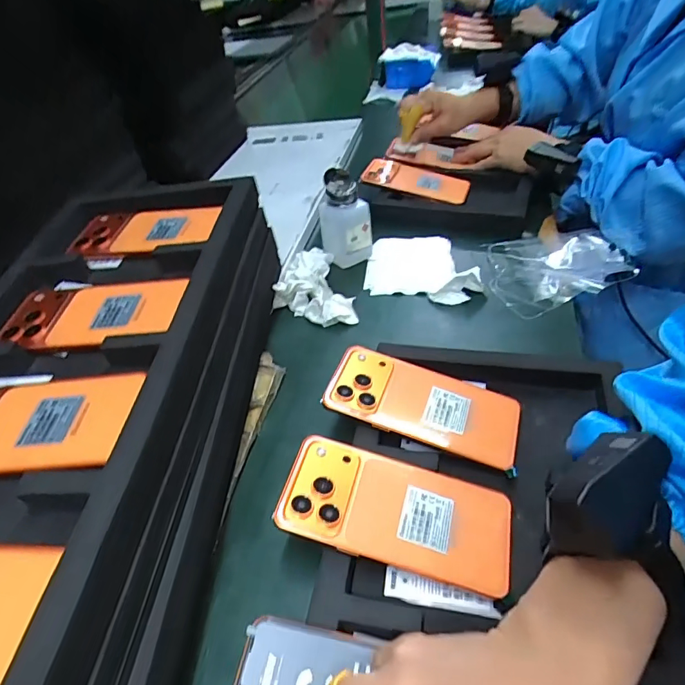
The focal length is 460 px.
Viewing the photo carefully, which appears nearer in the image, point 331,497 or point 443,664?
point 443,664

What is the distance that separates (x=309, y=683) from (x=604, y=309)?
0.610 metres

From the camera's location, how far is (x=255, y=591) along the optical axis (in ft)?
1.072

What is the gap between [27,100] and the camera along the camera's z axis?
2.018 feet

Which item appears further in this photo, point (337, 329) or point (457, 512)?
point (337, 329)

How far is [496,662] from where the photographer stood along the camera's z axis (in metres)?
0.205

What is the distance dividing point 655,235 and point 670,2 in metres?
0.293

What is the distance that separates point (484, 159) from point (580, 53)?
0.660 feet

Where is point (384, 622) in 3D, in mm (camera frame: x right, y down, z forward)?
(27, 176, 288)

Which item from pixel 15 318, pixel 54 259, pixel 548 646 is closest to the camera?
pixel 548 646

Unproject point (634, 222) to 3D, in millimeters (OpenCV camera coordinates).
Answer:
(341, -140, 533)

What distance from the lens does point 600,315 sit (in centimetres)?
66.5

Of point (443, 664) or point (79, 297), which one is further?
point (79, 297)

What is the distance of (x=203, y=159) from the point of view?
0.824 m

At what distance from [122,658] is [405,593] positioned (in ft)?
0.575

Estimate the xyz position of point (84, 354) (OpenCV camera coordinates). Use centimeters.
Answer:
(-21.0, 1.0, 37.1)

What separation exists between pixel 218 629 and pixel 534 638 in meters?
0.214

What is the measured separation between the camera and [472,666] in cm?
20.5

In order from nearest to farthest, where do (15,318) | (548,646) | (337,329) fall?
(548,646), (15,318), (337,329)

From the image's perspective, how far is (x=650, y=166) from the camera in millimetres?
517

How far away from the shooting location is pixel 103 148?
66.9cm

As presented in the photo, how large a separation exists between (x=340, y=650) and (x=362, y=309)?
35.3 centimetres

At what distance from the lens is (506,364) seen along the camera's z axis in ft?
1.407
